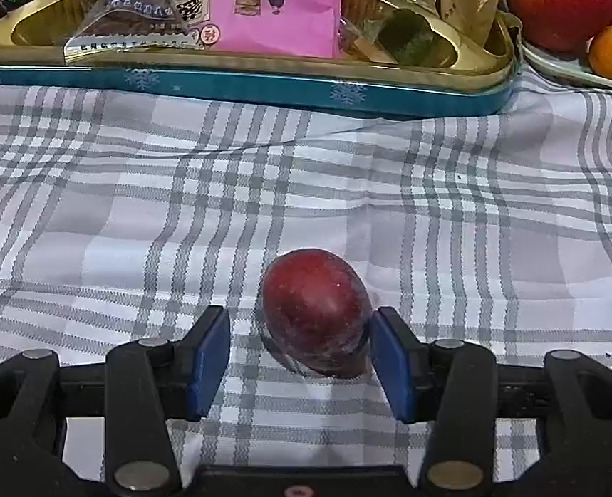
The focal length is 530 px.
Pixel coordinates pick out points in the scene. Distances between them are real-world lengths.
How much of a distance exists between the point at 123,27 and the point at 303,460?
0.199 m

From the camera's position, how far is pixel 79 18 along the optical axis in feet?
0.794

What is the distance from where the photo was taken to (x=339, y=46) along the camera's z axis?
0.787 ft

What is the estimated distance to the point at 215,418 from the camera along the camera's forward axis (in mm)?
170

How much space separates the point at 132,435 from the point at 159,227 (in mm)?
143

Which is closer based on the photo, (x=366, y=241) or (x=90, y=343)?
(x=90, y=343)

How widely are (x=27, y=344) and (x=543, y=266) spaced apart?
0.681 ft

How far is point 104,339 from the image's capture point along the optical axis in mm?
180

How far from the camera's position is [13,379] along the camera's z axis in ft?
0.278

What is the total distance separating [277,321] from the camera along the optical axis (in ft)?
0.562

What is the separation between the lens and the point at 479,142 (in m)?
0.237

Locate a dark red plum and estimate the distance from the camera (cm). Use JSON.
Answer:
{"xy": [315, 322], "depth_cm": 16.5}

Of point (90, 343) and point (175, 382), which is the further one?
point (90, 343)

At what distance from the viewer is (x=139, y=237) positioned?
203 mm

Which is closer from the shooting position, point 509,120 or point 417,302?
point 417,302

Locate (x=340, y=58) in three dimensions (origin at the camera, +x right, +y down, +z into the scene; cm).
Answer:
(1.6, -8.8, 23.5)

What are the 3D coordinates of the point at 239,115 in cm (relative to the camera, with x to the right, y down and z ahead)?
(-3.1, -6.2, 24.0)

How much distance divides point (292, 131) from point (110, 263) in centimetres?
10.2
